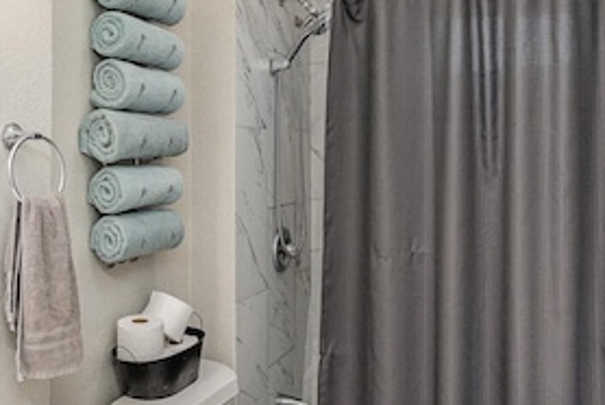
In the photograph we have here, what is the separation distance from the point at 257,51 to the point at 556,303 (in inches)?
47.6

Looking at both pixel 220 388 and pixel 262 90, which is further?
pixel 262 90

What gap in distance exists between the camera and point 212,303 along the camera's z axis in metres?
2.17

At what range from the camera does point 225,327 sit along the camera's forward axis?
216cm

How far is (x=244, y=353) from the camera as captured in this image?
225cm

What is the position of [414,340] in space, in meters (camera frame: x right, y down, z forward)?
(0.32, 0.39, 2.03)

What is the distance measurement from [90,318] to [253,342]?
0.74 metres

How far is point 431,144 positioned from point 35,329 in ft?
3.88

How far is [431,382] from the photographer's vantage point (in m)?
2.02

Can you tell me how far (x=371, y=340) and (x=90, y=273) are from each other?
33.6 inches

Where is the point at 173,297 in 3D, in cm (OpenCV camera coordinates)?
(-38, 27, 199)

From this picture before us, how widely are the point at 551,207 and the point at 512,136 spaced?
8.5 inches

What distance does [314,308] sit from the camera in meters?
2.51

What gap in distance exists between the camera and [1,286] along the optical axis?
1.33 metres

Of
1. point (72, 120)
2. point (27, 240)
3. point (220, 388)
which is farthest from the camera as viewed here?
point (220, 388)

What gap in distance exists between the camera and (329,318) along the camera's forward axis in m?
2.12

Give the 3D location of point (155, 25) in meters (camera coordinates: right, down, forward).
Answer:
(-0.42, -0.51, 1.87)

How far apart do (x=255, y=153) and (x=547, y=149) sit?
926 millimetres

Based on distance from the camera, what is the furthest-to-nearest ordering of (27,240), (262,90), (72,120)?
1. (262,90)
2. (72,120)
3. (27,240)

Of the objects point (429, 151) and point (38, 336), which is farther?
point (429, 151)

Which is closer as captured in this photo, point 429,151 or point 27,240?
point 27,240

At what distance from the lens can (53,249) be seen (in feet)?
4.50

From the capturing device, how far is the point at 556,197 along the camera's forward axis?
6.08 feet
